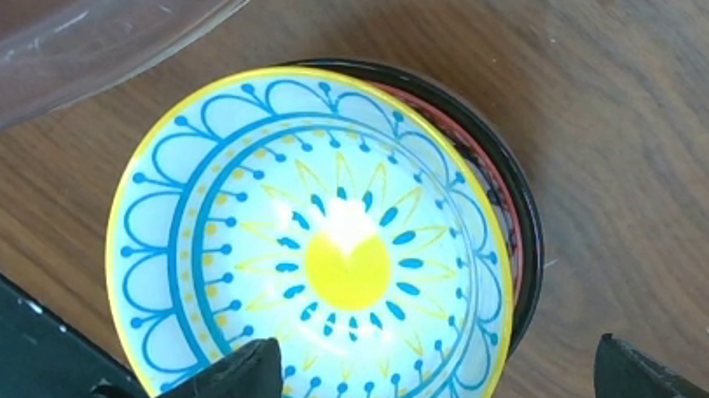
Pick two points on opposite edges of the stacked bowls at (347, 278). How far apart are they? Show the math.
Real span ≈ 12.0 cm
Edge pixels: (150, 131), (493, 388)
Span in the image = √((493 − 150)² + (388 − 131)²) = 429 px
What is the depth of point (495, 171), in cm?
19.5
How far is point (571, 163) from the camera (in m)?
0.271
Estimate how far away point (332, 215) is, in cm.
23.3
